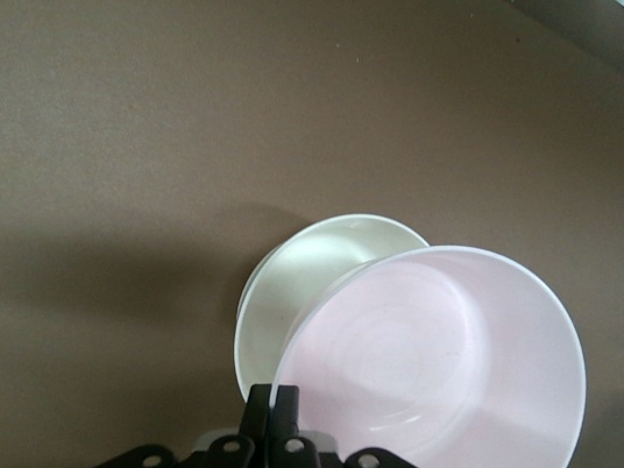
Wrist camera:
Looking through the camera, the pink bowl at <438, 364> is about 19 centimeters away.
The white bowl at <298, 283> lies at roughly 24 centimeters from the camera.
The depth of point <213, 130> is 22 centimeters.
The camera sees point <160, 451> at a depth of 11 centimeters.
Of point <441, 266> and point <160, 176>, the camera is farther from point <160, 176>.
